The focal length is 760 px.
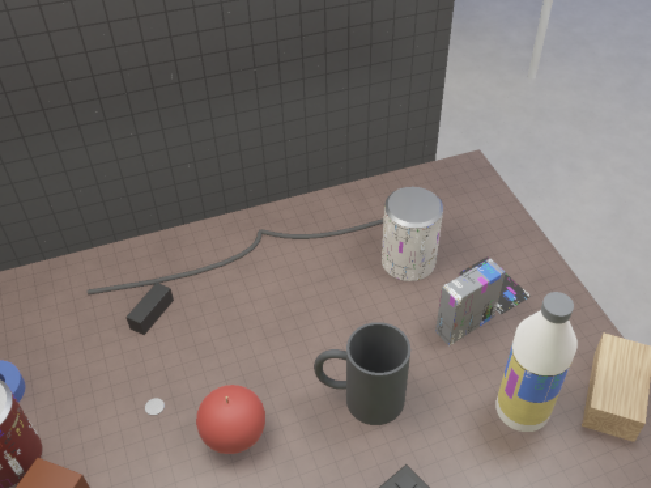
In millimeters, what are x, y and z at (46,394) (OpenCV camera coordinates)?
(-320, 174, 903)

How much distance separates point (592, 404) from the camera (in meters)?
0.82

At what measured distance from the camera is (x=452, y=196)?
3.668ft

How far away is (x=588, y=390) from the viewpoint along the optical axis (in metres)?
0.88

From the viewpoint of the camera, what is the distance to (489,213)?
109.3cm

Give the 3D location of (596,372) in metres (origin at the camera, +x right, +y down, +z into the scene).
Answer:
(0.314, 0.149, 0.854)

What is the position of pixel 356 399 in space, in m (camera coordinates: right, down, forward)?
(0.035, 0.173, 0.840)

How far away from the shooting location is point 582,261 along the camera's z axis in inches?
78.32

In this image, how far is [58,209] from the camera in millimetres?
1190

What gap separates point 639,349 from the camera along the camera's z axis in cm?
87.4

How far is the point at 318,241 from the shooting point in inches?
41.76

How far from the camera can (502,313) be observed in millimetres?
967
